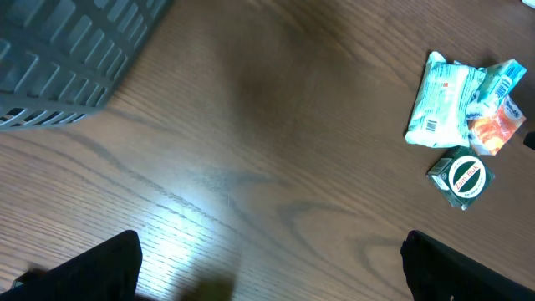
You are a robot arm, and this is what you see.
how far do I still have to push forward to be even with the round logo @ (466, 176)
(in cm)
Looks like 23.3cm.
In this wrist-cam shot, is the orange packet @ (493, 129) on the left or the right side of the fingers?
Confirmed: right.
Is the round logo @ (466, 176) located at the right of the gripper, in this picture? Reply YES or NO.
YES
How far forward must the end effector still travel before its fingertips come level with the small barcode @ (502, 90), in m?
Approx. 0.260m.
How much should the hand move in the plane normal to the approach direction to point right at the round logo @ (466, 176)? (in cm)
Go 26.0cm right and 11.4cm down.
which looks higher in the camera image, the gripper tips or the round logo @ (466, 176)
In the camera image, the round logo @ (466, 176) appears higher than the gripper tips.
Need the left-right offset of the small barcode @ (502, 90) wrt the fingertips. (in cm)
It's 28.7cm right.
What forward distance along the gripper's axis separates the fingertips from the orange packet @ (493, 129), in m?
The orange packet @ (493, 129) is 0.258m ahead.
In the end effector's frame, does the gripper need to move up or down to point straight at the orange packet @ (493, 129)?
The gripper should go down.
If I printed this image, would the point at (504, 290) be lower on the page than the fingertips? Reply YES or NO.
YES.
